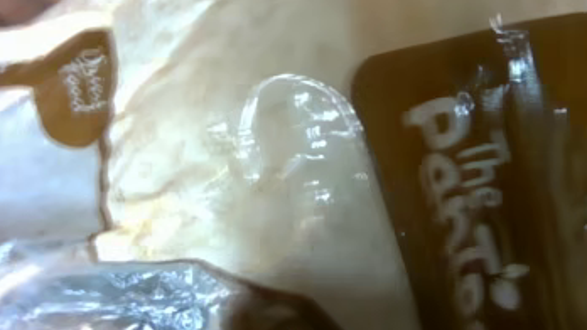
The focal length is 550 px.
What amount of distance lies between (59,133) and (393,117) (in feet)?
0.22

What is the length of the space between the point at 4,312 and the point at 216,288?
0.05 meters

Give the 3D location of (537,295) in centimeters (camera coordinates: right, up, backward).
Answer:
(4.4, -2.4, -9.3)

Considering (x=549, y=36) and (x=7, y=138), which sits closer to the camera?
(x=549, y=36)

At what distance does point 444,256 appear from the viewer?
96 mm

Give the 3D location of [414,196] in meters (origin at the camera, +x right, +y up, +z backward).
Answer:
(0.022, -0.006, -0.097)

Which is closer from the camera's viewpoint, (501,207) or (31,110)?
(501,207)

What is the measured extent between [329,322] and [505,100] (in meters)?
0.05

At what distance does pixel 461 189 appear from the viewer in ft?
0.31

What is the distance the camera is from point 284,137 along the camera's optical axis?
103 millimetres

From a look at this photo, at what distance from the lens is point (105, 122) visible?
113 millimetres

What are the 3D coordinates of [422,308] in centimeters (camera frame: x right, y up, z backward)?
(2.4, -2.7, -9.8)

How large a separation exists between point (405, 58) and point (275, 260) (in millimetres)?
45

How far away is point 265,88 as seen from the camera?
0.10 metres

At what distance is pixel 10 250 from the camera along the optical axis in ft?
0.41

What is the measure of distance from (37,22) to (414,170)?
8.4 cm

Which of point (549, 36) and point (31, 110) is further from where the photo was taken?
point (31, 110)

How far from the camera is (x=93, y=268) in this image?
0.378 ft

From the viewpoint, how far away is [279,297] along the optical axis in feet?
0.34

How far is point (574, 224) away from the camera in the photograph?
92 millimetres
